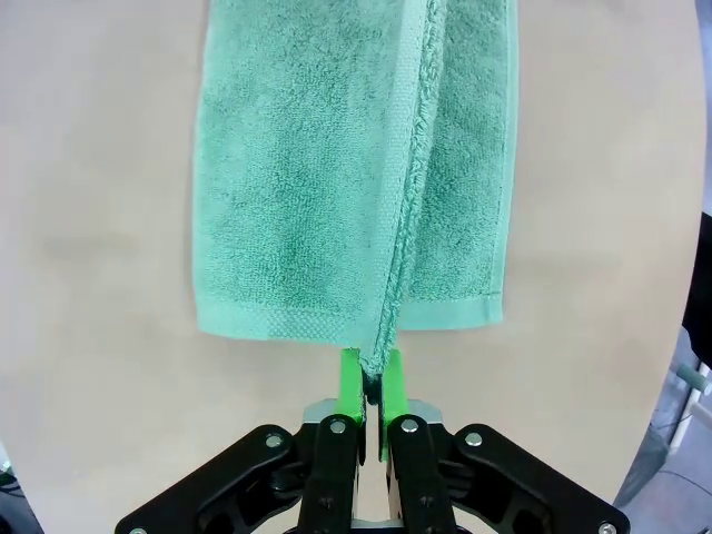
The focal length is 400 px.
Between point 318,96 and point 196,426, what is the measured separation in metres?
0.22

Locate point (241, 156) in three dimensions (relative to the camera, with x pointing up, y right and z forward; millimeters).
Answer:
(60, -60, 199)

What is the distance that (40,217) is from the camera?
214 millimetres

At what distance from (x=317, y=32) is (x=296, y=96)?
37 mm

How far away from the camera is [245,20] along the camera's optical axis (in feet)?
0.59

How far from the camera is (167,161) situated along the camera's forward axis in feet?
0.68

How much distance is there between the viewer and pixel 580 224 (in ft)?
0.71

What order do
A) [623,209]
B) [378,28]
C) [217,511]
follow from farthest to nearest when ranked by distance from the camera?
[623,209] → [378,28] → [217,511]

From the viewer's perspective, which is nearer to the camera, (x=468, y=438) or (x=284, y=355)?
(x=468, y=438)

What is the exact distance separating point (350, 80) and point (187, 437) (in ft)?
0.81

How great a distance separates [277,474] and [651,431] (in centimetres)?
102.1

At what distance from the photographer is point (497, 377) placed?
236mm

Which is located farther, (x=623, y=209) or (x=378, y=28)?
(x=623, y=209)

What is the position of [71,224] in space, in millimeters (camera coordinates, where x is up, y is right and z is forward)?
(31, -185, 215)

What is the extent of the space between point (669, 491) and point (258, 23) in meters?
2.32

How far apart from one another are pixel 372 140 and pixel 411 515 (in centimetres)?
17.2

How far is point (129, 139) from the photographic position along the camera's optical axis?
20.5 centimetres

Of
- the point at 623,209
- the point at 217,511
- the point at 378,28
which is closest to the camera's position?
the point at 217,511

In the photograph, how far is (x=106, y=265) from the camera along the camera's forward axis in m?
0.22

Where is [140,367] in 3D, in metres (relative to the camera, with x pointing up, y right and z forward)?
(-0.063, -0.142, 0.236)

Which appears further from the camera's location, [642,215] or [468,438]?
[642,215]

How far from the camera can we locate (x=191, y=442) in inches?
9.75

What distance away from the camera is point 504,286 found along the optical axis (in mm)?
223
